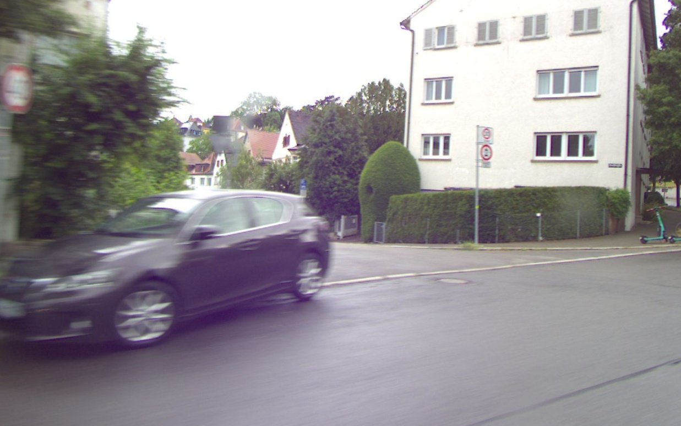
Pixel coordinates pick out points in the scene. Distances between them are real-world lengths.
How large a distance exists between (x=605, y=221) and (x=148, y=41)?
63.6 feet

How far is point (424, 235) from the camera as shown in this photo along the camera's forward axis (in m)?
23.5

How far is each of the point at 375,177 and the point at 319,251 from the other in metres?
21.2

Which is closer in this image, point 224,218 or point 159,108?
point 224,218

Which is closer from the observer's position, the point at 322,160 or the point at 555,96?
the point at 555,96

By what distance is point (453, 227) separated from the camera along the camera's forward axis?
73.7 feet

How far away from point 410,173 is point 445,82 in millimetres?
7398

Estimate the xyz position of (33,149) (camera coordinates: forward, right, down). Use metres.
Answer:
(11.01, -6.39, -1.28)

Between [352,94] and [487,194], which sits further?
[352,94]

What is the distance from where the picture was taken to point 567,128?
26.1 meters

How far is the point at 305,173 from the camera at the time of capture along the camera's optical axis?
35.2 m

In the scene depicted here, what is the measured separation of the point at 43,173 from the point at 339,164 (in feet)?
81.6

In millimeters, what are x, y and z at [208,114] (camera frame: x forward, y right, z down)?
(17728, -4385, -3125)

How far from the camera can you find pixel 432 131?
29.5m

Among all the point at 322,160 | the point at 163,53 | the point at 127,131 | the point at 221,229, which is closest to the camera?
the point at 221,229

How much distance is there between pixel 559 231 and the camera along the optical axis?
70.0 feet

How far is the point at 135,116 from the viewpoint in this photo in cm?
1073

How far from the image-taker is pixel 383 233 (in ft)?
88.5

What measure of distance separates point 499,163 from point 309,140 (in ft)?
41.5

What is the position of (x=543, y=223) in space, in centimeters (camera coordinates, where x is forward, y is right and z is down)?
(2124, 781, 36)

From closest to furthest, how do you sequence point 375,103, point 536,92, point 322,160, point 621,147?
point 621,147 → point 536,92 → point 322,160 → point 375,103

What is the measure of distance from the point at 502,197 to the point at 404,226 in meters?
5.01

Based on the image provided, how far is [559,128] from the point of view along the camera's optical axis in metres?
26.3
